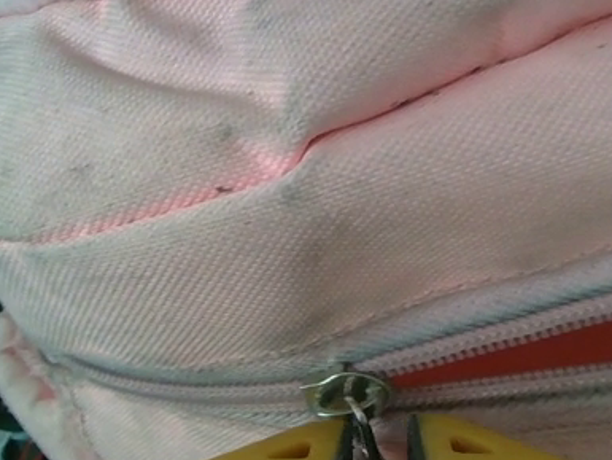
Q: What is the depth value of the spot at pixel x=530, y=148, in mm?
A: 104 millimeters
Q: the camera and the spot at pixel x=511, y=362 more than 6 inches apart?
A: no
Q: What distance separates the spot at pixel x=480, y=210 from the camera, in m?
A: 0.108 meters
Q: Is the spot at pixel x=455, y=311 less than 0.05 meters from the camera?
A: no
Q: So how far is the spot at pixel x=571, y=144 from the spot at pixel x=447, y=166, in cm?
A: 2.2 centimeters
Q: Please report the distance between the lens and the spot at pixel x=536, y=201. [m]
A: 0.106 meters
